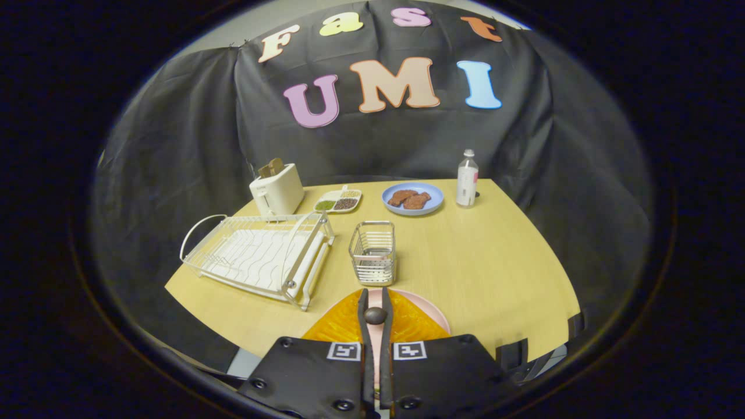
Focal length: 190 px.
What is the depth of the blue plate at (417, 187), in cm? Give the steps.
Real size ≈ 21.5 cm
Opposite edges: (382, 199), (443, 199)
Size in the image = 443 - 382 = 61 px
Distance from the camera = focal length · real size / size in the image = 190 · 21.5 / 61 = 67.0 cm
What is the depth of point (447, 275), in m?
0.381
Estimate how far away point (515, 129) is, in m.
0.606
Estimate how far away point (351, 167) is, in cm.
94.1
